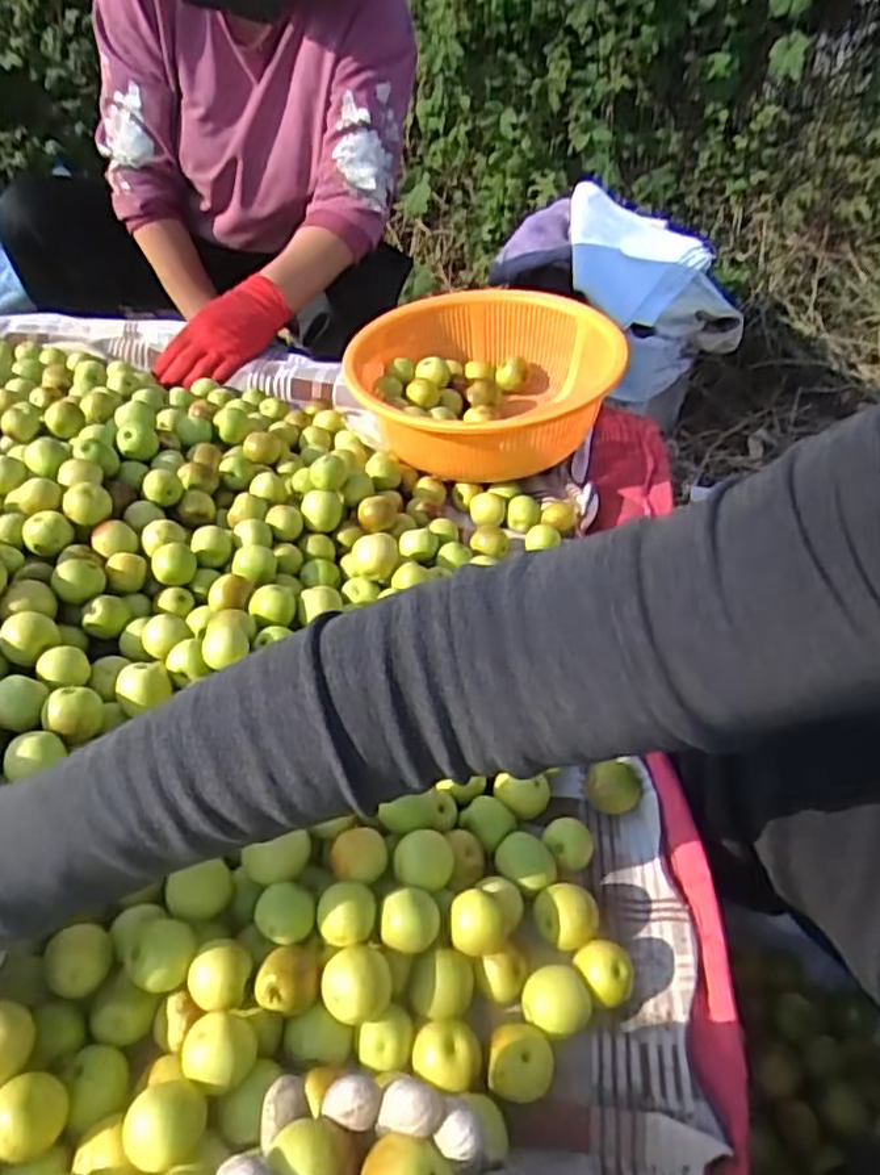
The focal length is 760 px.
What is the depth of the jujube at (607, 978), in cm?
40.9
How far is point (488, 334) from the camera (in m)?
0.708
